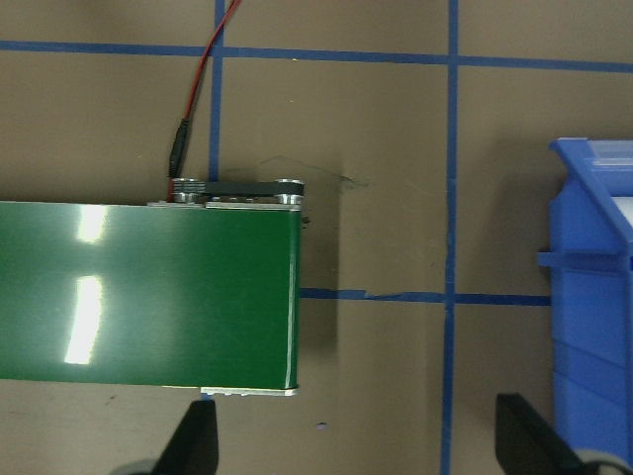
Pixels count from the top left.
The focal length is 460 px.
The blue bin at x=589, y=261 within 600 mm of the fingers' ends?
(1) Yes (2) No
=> (1) Yes
